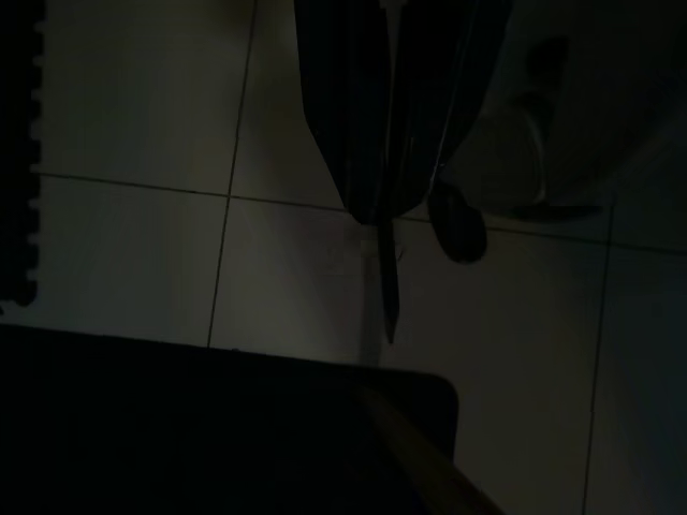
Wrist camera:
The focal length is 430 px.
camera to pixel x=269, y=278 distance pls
65.9 centimetres
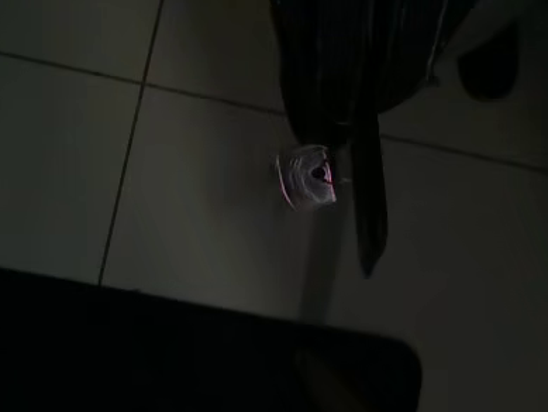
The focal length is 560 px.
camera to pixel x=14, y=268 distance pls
67.3 centimetres
